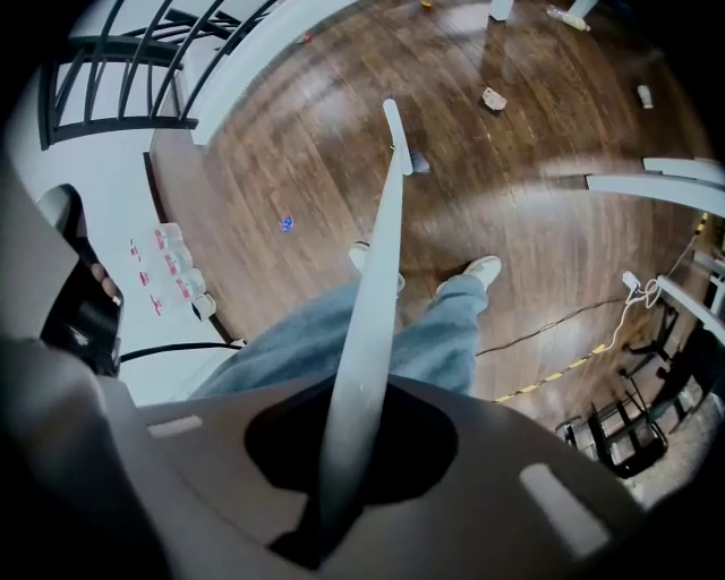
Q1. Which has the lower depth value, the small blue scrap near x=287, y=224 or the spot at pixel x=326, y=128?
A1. spot at pixel x=326, y=128

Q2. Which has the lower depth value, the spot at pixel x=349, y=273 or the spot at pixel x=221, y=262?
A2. spot at pixel x=349, y=273

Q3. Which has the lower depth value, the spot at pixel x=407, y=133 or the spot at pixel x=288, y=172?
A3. spot at pixel x=407, y=133

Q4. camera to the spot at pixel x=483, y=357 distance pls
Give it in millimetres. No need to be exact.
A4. 734

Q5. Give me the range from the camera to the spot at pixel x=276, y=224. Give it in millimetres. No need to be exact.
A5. 777

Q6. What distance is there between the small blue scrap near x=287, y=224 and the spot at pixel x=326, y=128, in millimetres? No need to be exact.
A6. 454

